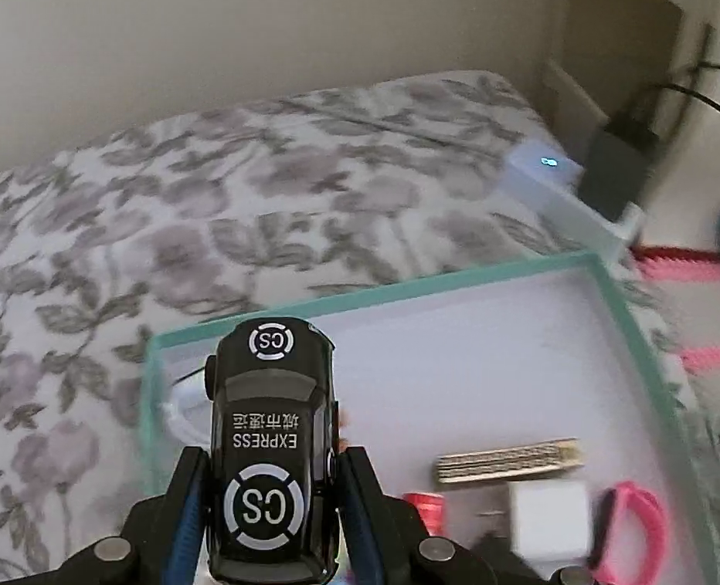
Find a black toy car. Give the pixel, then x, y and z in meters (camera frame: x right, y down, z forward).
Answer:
(270, 454), at (-0.019, 0.035, 0.096)

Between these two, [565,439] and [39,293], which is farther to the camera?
[39,293]

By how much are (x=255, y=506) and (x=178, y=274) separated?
26.1 centimetres

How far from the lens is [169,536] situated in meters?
0.074

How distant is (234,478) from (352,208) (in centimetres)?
27.9

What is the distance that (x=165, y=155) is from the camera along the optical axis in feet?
1.327

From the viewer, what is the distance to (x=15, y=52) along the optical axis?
0.355 meters

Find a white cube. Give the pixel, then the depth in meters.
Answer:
[545,522], 0.196 meters

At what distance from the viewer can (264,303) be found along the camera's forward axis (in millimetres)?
306

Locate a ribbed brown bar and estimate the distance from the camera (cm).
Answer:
(506,459), 22.2 cm

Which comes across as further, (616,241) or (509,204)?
(509,204)

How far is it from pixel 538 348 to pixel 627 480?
3.89 inches

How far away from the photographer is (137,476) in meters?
0.236

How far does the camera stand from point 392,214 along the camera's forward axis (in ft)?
1.136

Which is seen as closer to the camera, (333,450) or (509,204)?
(333,450)

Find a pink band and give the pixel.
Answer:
(633, 551)

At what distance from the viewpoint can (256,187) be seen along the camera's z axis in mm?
370

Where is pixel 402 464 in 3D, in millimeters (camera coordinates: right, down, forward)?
(25, 90, 241)

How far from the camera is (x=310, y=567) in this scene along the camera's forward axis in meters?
0.090

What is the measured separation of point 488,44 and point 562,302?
34.9 centimetres

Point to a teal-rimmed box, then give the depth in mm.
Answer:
[633,335], 263 mm

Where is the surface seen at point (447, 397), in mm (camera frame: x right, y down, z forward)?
(51, 58, 263)
